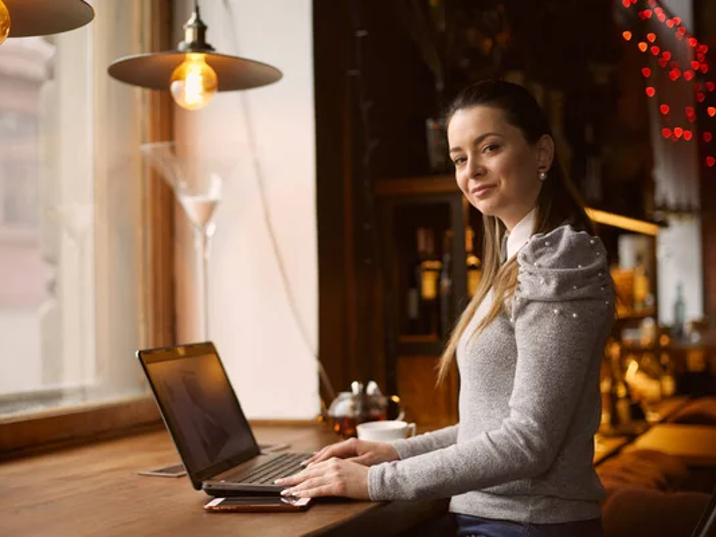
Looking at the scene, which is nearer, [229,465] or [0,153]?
[229,465]

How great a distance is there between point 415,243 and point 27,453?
1.53 m

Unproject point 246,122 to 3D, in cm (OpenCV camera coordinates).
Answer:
(-32, -42, 280)

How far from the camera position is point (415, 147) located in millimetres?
3553

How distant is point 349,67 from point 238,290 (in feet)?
2.65

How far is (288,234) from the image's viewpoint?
274 centimetres

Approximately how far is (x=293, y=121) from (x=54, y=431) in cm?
107

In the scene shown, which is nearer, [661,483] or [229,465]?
[229,465]

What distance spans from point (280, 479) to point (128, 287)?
4.28 ft

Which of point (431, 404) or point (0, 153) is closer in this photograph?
point (0, 153)

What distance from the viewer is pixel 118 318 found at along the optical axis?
8.88ft

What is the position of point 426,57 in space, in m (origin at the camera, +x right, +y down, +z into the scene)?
(0.25, -0.78, 3.58)

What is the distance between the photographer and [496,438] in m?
1.47

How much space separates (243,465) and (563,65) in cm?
309

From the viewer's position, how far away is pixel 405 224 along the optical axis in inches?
127

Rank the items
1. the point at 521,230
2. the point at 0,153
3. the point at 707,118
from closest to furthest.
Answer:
1. the point at 521,230
2. the point at 0,153
3. the point at 707,118

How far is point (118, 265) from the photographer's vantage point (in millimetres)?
2695

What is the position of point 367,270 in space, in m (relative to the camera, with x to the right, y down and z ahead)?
(0.03, 0.01, 3.08)

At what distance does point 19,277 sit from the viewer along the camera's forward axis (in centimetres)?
235

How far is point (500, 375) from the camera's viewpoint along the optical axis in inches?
61.7

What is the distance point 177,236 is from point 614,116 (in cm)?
287

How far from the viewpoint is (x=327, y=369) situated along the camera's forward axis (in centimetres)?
277

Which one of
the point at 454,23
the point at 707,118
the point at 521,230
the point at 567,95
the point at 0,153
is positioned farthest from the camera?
the point at 707,118
